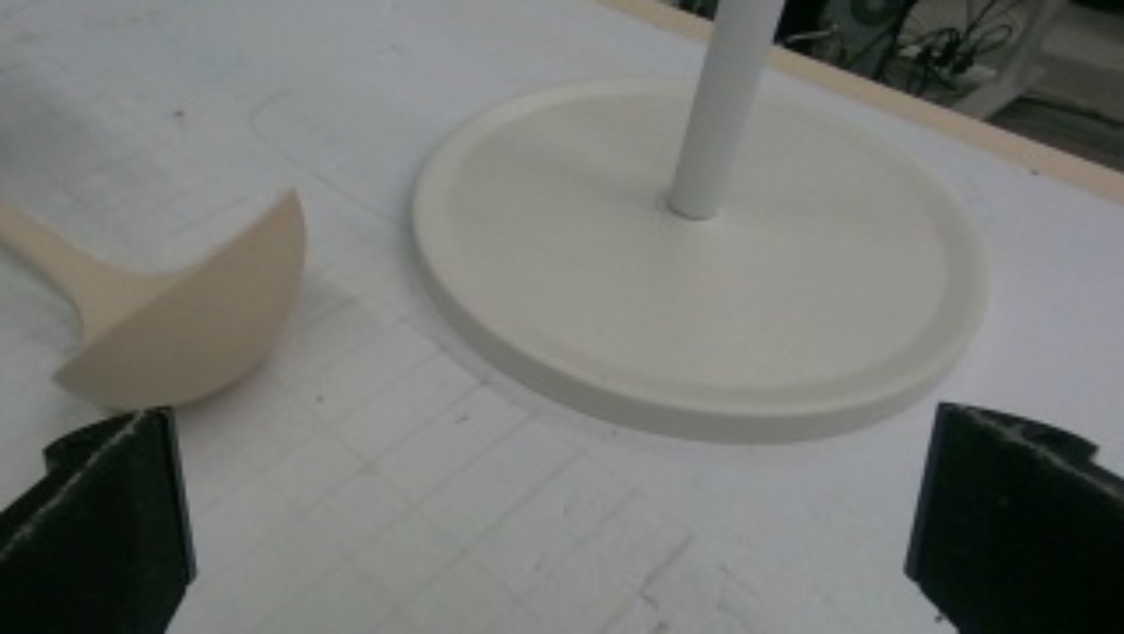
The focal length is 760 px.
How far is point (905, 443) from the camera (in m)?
0.23
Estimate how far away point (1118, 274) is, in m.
0.28
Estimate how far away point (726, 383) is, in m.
0.23
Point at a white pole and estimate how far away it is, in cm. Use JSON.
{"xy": [740, 43], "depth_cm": 23.8}
